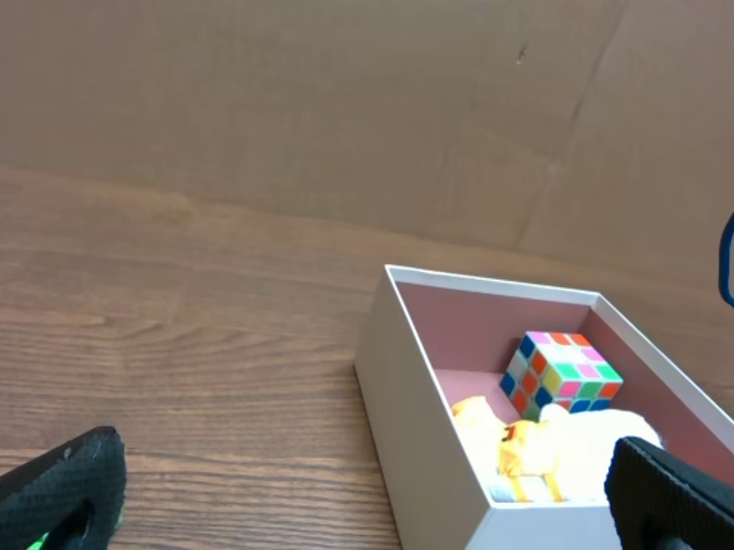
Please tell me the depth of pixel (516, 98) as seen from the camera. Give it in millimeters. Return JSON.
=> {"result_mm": 578}
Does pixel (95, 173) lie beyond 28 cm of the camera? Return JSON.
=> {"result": true}
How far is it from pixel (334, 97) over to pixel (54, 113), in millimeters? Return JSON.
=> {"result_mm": 290}
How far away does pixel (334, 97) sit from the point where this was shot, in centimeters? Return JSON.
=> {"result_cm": 54.5}
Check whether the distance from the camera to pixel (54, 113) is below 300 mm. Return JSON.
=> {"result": false}
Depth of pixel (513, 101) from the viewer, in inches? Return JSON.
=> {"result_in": 22.8}
